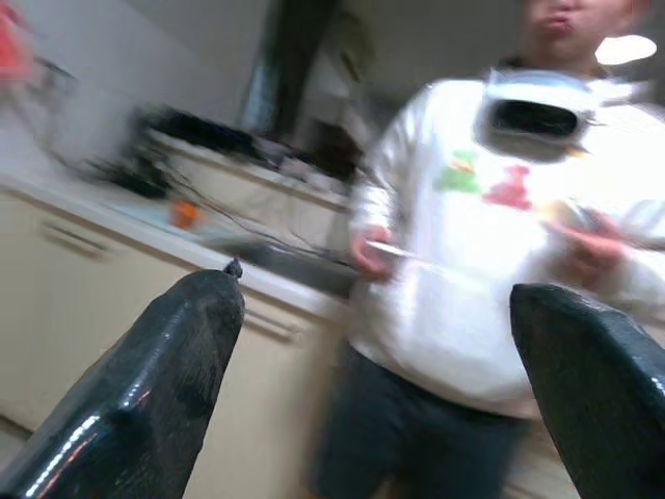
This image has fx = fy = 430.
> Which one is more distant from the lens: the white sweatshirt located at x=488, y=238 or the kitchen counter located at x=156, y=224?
The kitchen counter
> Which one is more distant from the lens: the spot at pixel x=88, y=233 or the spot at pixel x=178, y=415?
The spot at pixel x=88, y=233
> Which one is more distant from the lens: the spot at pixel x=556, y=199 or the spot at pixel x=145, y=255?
The spot at pixel x=145, y=255
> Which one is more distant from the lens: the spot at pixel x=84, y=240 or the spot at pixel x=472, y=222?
The spot at pixel x=84, y=240
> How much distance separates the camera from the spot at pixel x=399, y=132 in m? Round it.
0.81m
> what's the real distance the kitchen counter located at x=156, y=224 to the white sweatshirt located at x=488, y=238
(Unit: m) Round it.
0.92m
